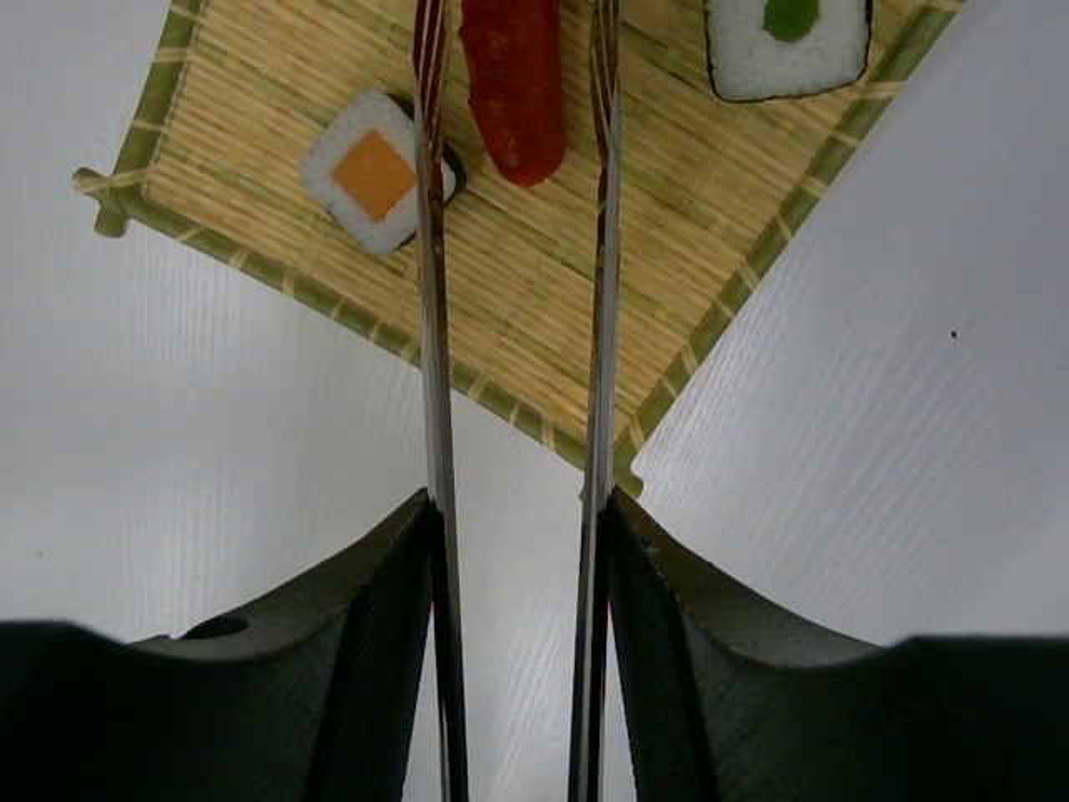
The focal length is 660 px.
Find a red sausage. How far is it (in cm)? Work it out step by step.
Location: (515, 86)
Edges: (467, 95), (562, 91)
Span in pixels = √((562 - 467)² + (95 - 91)²) = 95 px
True span ≈ 2.8 cm
Distance = focal length · true span / span in pixels = 660 · 2.8 / 95 = 19.5 cm
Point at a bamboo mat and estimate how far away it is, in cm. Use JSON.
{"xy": [552, 335], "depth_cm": 23.9}
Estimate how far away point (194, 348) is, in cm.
27.2
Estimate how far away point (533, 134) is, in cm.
19.5
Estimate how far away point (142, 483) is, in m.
0.31
